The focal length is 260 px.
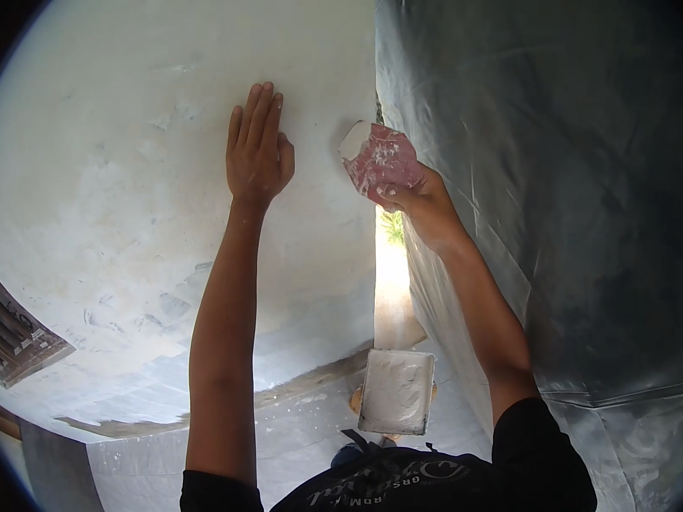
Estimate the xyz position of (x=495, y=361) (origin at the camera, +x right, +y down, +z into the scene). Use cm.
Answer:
(21.5, 15.0, 30.2)

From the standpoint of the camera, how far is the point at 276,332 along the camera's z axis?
0.711 metres

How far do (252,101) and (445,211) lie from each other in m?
0.264

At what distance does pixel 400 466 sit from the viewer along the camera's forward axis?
29.5 cm

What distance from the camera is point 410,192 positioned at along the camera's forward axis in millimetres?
279

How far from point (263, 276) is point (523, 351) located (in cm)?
47.8

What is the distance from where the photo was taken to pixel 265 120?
0.275 meters

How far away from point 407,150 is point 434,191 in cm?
5.5

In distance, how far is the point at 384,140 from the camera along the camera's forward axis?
28.0 centimetres

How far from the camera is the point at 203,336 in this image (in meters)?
0.259

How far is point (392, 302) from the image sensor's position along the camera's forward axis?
5.700 feet

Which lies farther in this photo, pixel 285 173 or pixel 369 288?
pixel 369 288

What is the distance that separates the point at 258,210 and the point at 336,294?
1.242 ft

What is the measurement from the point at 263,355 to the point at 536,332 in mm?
767

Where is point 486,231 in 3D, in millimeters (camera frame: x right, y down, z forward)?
(211, -37, 342)

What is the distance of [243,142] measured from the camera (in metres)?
0.288

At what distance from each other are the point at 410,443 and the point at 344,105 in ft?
4.901

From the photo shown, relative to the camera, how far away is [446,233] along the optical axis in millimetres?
276

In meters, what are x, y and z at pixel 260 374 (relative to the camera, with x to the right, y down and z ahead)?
(-0.321, 0.455, 0.909)
